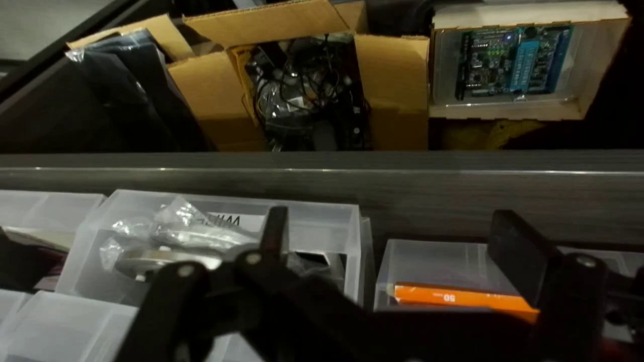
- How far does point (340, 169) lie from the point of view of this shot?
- 12.0in, roughly.
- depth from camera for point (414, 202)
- It's roughly 12.5in from the lens.
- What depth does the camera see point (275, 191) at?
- About 13.6in.
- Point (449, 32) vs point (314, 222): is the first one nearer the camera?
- no
